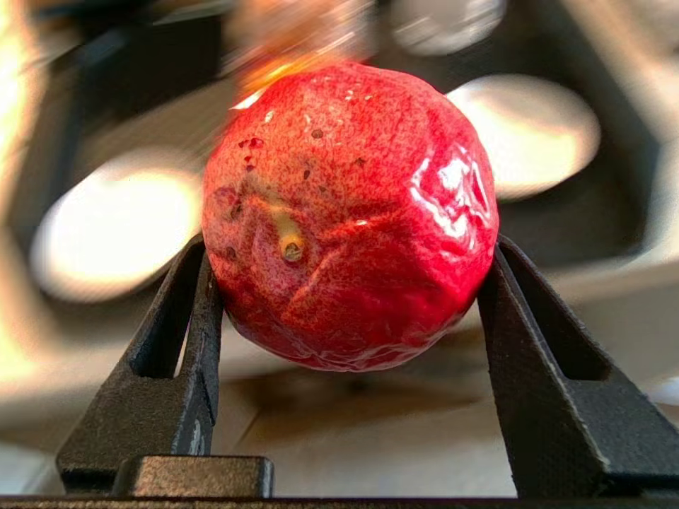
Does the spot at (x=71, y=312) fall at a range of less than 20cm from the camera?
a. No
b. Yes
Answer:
a
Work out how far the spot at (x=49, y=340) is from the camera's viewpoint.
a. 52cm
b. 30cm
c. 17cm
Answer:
b
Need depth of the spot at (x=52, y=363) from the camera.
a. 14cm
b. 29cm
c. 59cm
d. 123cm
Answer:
b
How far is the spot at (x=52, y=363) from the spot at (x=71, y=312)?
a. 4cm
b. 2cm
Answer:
a
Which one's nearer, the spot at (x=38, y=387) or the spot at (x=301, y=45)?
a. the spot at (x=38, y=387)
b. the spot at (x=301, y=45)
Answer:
a
